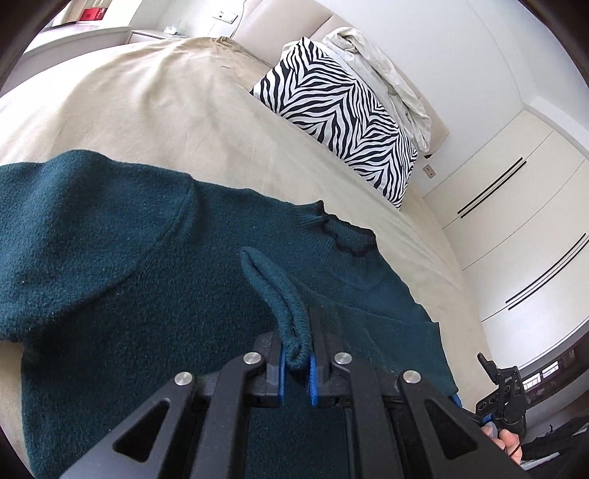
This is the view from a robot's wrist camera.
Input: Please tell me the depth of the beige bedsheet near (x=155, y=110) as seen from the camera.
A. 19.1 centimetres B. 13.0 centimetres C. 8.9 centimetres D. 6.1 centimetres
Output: A. 19.1 centimetres
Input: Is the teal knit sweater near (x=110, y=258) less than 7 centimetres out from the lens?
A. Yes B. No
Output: B. No
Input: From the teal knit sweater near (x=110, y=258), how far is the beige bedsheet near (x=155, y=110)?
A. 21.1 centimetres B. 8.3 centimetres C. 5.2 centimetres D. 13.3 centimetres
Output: A. 21.1 centimetres
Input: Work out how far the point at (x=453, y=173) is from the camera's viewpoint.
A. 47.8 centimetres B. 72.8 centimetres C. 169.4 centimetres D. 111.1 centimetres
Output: C. 169.4 centimetres
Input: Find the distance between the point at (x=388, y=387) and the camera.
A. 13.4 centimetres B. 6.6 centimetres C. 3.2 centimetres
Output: B. 6.6 centimetres
